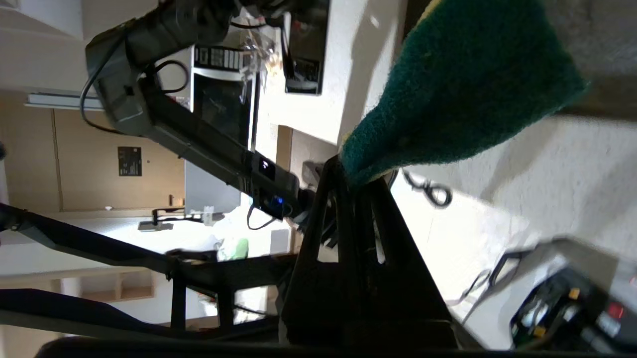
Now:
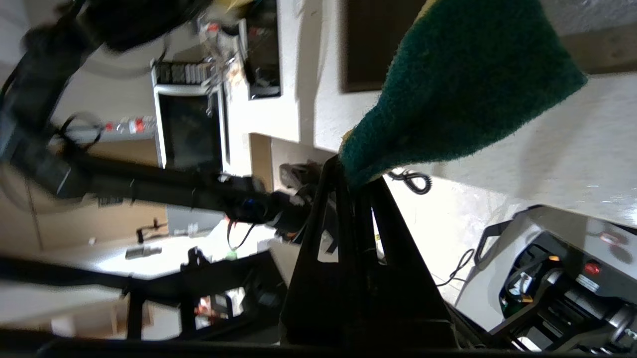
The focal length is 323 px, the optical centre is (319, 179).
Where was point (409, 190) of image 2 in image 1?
[429, 202]
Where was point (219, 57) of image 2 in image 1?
[258, 46]
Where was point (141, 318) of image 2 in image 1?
[180, 304]
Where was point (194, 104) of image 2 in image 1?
[227, 88]
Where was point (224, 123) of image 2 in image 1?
[254, 111]
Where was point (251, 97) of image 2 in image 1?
[286, 90]
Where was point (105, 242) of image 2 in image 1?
[120, 211]
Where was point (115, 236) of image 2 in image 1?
[130, 208]
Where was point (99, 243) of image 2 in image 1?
[114, 211]
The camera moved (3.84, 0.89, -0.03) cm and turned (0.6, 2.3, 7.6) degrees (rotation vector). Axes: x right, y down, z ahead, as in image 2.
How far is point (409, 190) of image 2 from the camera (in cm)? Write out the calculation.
Same point in image 1: (429, 202)
Lens distortion: small
With the camera's turn undone = (429, 202) rotated by (-0.6, -2.3, -7.6) degrees = (417, 191)
Parallax in x = 417 - 409 = 8 px, too small to triangulate
Depth: about 170.1 cm
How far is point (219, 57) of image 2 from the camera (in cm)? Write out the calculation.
Same point in image 1: (258, 46)
Lens distortion: small
With the camera's turn undone = (258, 46) rotated by (-0.6, -2.3, -7.6) degrees = (228, 59)
Parallax in x = 228 - 219 = 9 px, too small to triangulate
Depth: about 124.4 cm
